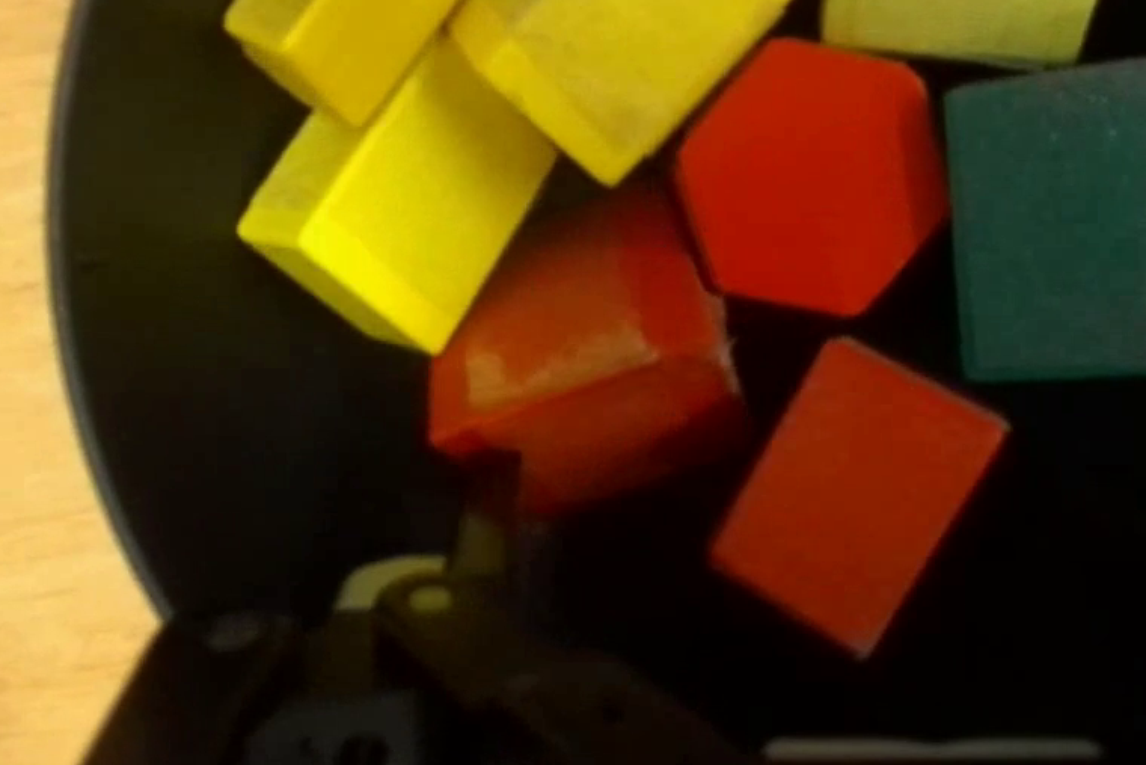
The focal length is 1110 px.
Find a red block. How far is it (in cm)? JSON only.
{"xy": [860, 495], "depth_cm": 14.4}
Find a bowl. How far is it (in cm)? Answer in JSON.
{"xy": [153, 361], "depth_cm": 12.9}
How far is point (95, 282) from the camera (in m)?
0.12
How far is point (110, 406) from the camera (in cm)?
12.4
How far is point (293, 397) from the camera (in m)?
0.15
